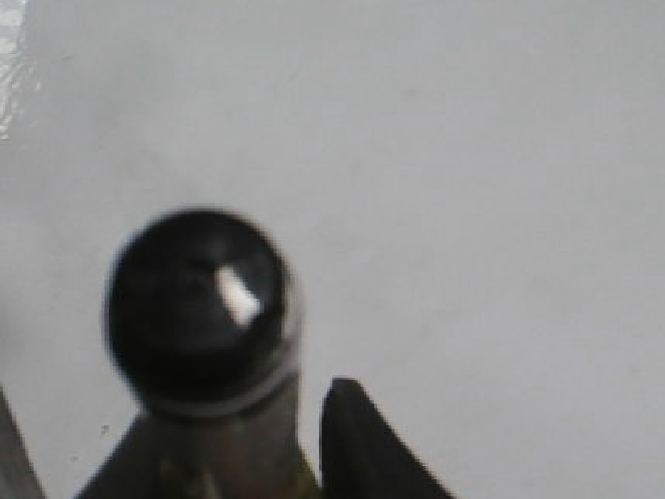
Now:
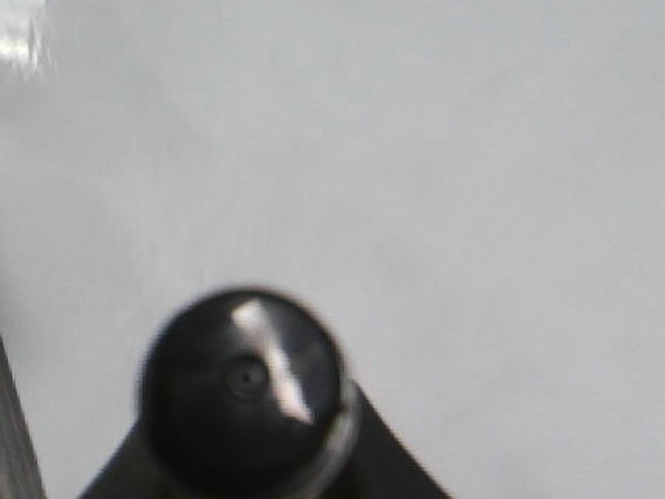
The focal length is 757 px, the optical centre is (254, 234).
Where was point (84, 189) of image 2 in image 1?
[49, 206]
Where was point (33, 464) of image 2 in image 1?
[16, 444]
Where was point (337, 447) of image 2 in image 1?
on the gripper
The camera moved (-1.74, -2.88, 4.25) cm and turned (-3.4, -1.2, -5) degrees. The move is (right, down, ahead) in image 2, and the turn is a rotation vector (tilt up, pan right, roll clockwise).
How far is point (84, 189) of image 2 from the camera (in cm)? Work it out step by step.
Match in image 1: (49, 206)
Lens distortion: small
Without the rotation = (49, 206) rotated by (3.4, 1.2, 5) degrees = (70, 144)
Parallax in y = 144 − 189 = -45 px
Pixels from centre = 144 − 234 = -90 px
Depth = (focal length × move down − pixels from centre × move ahead) / parallax = (757 × (-2.88) − (-90) × 4.25) / (-45) = (-2180.16 − (-382.5)) / (-45) = -1797.66 / (-45) = 39.9 cm
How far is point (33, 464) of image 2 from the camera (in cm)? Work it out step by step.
Match in image 1: (16, 444)
Lens distortion: small
Without the rotation = (16, 444) rotated by (3.4, 1.2, 5) degrees = (21, 375)
Parallax in y = 375 − 464 = -89 px
Pixels from centre = 375 − 234 = 141 px
Depth = (focal length × move down − pixels from centre × move ahead) / parallax = (757 × (-2.88) − 141 × 4.25) / (-89) = (-2180.16 − 599.25) / (-89) = -2779.41 / (-89) = 31.2 cm
